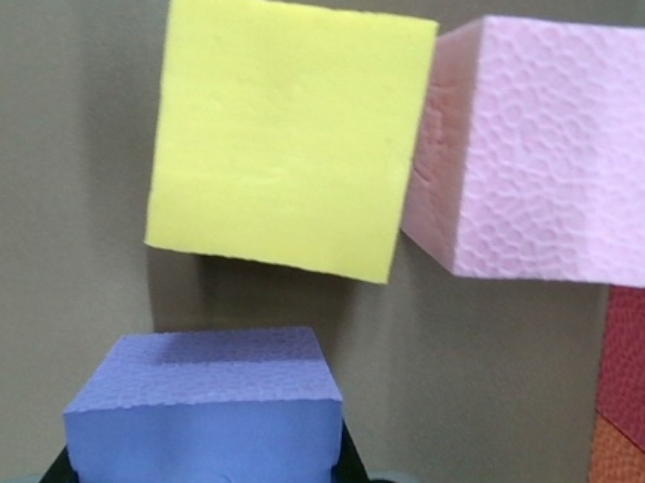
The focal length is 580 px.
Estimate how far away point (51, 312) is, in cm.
20.7
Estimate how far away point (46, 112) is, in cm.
19.3
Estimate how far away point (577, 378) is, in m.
0.204
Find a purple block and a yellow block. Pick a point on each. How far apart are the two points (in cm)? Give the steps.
Purple block: pixel (204, 434), depth ≈ 12.6 cm
Yellow block: pixel (293, 103), depth ≈ 13.0 cm
Offset in the image plane ≈ 7.6 cm
Depth offset = 13.0 − 12.6 = 0.4 cm
Distance = √(offset in the image plane² + depth offset²) = √(7.6² + 0.4²) = 7.6 cm
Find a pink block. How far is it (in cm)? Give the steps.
Location: (569, 155)
Opposite edges: (558, 278), (575, 24)
Apparent size = √((575 − 558)² + (278 − 24)²) = 255 px
True size ≈ 5.6 cm
Distance from the camera = focal length × true size / apparent size = 580 × 5.6 / 255 = 12.7 cm
